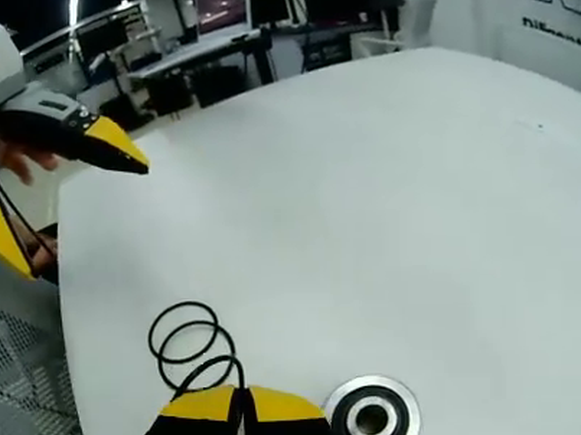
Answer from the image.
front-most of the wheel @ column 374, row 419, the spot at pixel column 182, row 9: wheel @ column 374, row 419
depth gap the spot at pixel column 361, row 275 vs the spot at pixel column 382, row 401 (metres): 0.077
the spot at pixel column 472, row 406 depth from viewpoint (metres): 0.105
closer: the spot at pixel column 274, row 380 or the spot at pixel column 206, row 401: spot at pixel column 206, row 401
